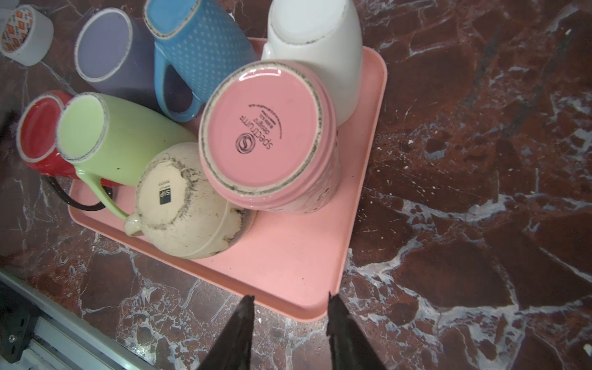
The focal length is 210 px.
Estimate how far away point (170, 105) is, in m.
0.229
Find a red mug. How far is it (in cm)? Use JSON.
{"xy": [48, 161], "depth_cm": 20.6}
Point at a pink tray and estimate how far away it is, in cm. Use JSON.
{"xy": [282, 265], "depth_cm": 22.1}
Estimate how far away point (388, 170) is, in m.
0.210
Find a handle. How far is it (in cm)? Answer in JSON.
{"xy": [161, 62], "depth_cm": 18.8}
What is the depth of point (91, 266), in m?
0.287
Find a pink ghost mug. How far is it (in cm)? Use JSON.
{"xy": [268, 129], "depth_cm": 12.1}
